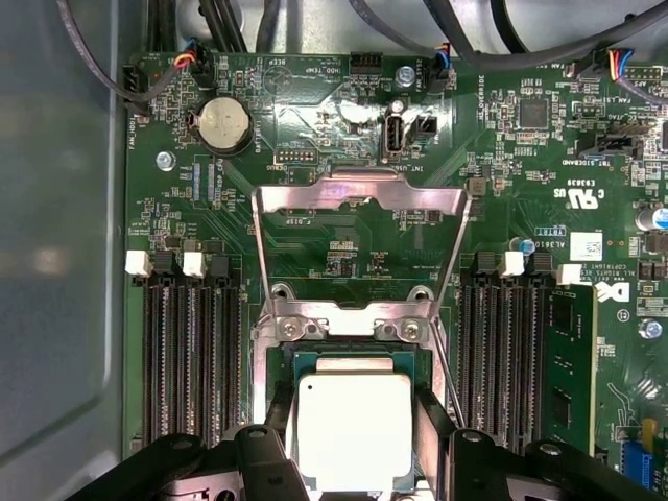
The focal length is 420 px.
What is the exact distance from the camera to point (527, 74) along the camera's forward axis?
0.548 ft

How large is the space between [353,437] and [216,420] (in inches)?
2.18

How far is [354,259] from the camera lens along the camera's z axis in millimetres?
167

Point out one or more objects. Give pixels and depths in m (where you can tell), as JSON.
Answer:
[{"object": "load plate", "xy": [360, 193]}, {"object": "cpu", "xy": [353, 433], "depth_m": 0.157}]

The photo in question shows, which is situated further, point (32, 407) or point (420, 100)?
point (420, 100)

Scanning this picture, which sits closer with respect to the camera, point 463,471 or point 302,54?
point 463,471

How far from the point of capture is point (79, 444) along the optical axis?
0.468ft

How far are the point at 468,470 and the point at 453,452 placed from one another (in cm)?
1.0

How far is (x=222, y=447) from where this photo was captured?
0.106 metres

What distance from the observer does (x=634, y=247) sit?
0.167 meters

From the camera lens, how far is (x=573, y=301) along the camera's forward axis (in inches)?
5.73

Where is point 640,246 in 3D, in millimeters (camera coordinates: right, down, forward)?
(126, -5, 167)

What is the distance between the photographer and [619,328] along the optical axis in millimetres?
168

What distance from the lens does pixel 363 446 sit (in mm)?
157

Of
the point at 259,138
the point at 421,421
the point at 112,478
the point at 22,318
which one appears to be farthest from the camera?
the point at 259,138

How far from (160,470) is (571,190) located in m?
0.172

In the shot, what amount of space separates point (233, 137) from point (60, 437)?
0.394 ft

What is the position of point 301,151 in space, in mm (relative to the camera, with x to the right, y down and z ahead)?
(-12, -43, 167)
